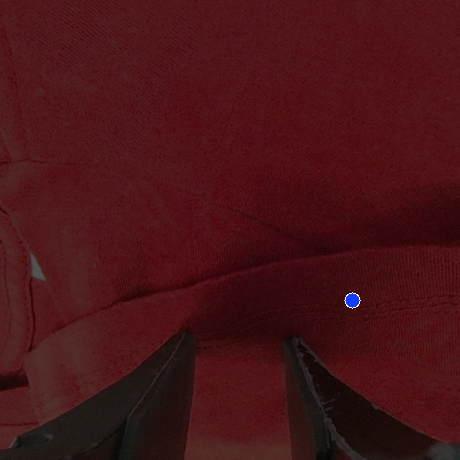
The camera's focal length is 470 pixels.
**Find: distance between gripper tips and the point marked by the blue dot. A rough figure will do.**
41 mm away.

